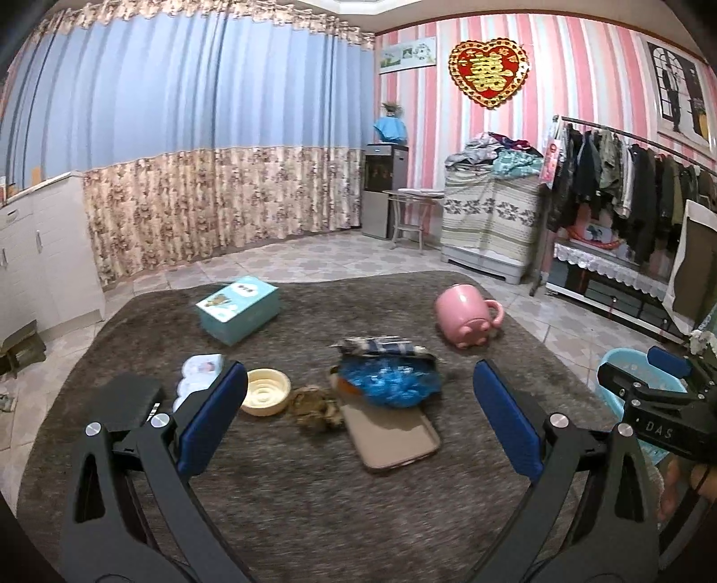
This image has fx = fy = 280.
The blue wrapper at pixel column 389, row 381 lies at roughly 25.1 cm from the camera.
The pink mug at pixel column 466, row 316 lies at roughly 34.8 cm from the camera.
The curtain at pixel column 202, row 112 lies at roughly 164.9 cm from the camera.
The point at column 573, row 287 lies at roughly 159.1 cm from the camera.
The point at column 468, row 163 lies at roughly 185.3 cm from the camera.
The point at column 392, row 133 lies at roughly 256.4 cm from the camera.
